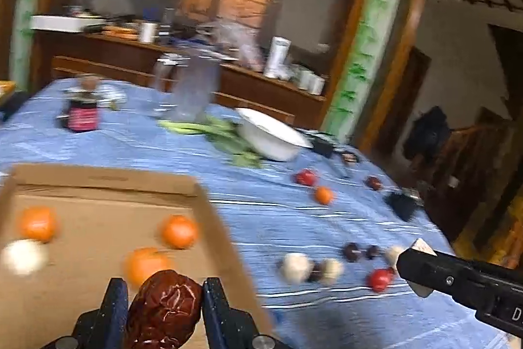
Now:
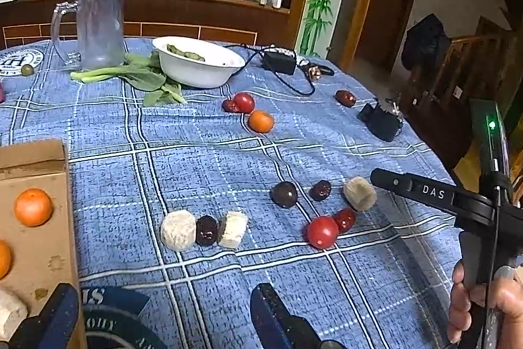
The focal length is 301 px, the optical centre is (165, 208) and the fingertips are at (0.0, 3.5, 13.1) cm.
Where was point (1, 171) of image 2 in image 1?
[128, 193]
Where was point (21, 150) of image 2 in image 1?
[158, 178]
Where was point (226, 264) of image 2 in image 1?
[328, 295]
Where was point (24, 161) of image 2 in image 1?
[155, 188]
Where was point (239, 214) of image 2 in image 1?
[334, 262]
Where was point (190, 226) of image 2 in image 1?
[305, 265]
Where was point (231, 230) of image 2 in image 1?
[330, 271]
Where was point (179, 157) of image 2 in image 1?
[275, 214]
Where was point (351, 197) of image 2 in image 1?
[391, 260]
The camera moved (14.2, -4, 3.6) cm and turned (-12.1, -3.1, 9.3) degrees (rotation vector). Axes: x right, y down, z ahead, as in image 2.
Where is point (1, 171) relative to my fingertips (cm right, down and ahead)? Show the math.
Same point in image 1: (128, 193)
Lens distortion: too large to triangulate
Estimated depth: about 27.6 cm
Right of the camera: about -16.9 cm
Down from the camera: about -3.8 cm
From the fingertips = (right, down, depth) - fingertips = (-16.9, -3.8, 27.6) - (0.0, 3.5, 13.1) = (-16.9, -7.3, 14.5) cm
Between the fingers? no
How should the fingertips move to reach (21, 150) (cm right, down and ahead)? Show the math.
Same point in image 1: (158, 178)
Lens distortion: too large to triangulate
Estimated depth: about 26.7 cm
Right of the camera: about -14.1 cm
Down from the camera: about -5.6 cm
From the fingertips = (right, down, depth) - fingertips = (-14.1, -5.6, 26.7) - (0.0, 3.5, 13.1) = (-14.1, -9.1, 13.6) cm
Between the fingers? no
